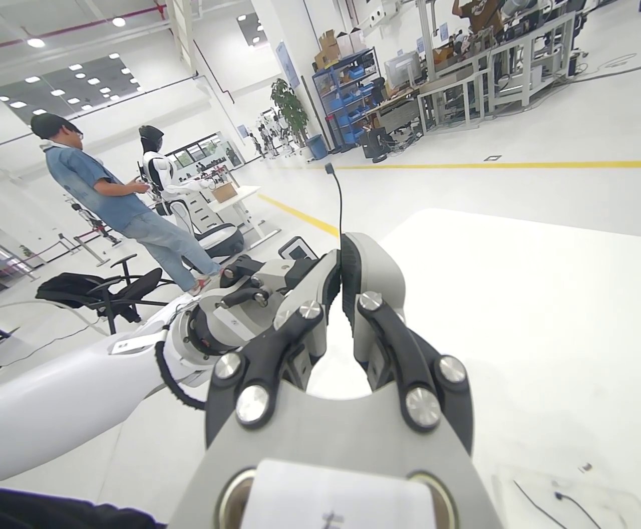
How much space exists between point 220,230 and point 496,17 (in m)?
4.365

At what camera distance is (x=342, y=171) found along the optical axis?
3.948 meters

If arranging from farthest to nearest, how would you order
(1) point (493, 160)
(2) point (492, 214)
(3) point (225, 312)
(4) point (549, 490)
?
1. (1) point (493, 160)
2. (2) point (492, 214)
3. (4) point (549, 490)
4. (3) point (225, 312)

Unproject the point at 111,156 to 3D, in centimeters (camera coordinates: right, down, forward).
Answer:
(-492.2, -197.4, 483.1)

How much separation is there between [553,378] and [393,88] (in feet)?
14.623

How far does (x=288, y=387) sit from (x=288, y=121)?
20.021 ft

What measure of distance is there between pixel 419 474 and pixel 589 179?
2259 millimetres

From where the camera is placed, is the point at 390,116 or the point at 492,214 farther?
the point at 390,116

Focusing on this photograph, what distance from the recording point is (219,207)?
92.93 inches

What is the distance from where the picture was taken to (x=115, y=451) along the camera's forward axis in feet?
3.976

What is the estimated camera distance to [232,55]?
5.516 meters

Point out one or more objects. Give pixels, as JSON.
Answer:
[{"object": "zip tie", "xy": [340, 199]}]

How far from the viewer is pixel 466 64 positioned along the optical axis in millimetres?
3050

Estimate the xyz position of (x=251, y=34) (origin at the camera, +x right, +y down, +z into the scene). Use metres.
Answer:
(-2.173, -5.226, 5.495)

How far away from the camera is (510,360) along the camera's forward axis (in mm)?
304

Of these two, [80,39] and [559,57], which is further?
[80,39]

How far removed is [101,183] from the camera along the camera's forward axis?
152.4 centimetres

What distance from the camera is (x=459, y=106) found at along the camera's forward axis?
3581mm
